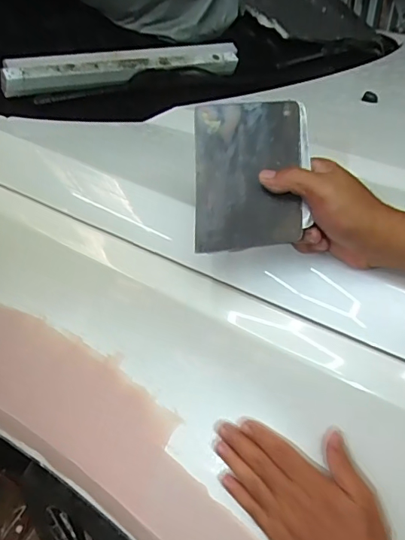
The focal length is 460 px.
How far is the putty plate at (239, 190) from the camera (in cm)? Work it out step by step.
Edges: (251, 102), (251, 248)
Physical span ~ 13.3 cm
Apparent span = 248 - 102 = 146 px
Distance = focal length * physical span / apparent span = 460 * 13.3 / 146 = 41.9 cm
